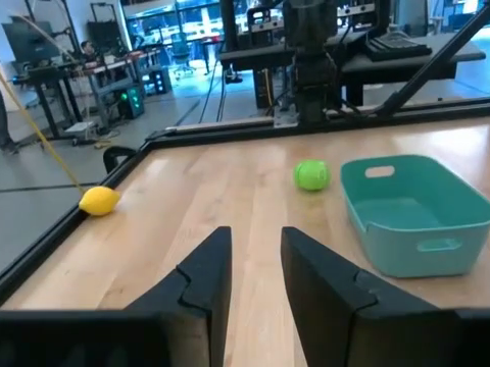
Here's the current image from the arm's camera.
Input: Suppose a caption reads 'the yellow lemon appears on the right side of the green ball'. Is the caption correct?
Output: no
Input: After mirroring the image left-to-right, is the yellow lemon on the left or right side?
Output: right
